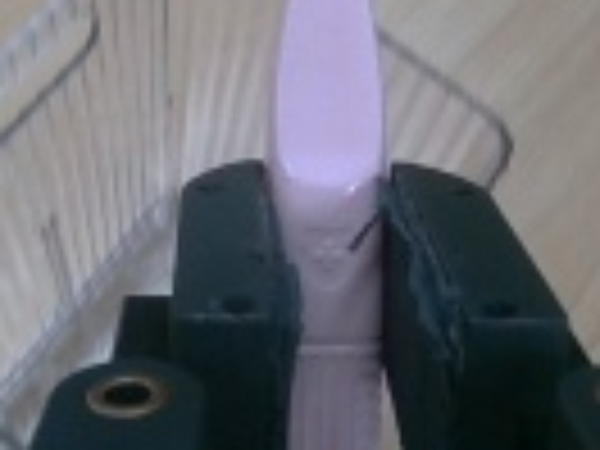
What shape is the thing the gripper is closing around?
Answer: It is long and narrow, with a smooth upper part and ridges lower down.
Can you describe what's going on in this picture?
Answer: A dark gripper has its two jaws on either side of a slim, pale pink object with a ridged lower part. Behind it is a wire basket or rack, on a light surface that looks like wood. The picture is rather blurry, so it's hard to say exactly what the pink object is.
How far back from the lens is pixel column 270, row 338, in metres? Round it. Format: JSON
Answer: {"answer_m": 0.08}
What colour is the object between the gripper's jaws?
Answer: It is a pale pinkish lavender.
